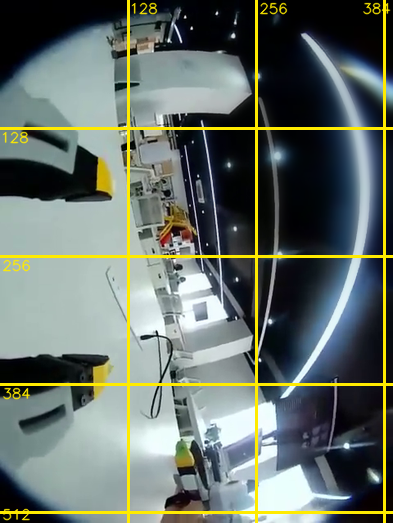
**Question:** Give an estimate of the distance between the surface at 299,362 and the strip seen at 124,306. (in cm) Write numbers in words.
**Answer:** Three hundred fifty-nine centimetres

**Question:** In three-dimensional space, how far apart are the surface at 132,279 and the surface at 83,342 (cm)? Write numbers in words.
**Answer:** Forty-three centimetres

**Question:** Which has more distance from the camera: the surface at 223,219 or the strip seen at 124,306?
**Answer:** The surface at 223,219

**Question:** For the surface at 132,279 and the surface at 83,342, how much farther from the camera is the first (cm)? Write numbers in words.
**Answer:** Forty-one centimetres

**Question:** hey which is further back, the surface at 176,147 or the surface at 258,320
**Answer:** The surface at 176,147

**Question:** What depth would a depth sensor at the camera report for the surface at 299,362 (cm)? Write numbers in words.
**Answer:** Two hundred sixty-one centimetres

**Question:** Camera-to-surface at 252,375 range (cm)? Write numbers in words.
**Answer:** Four hundred fifty-one centimetres

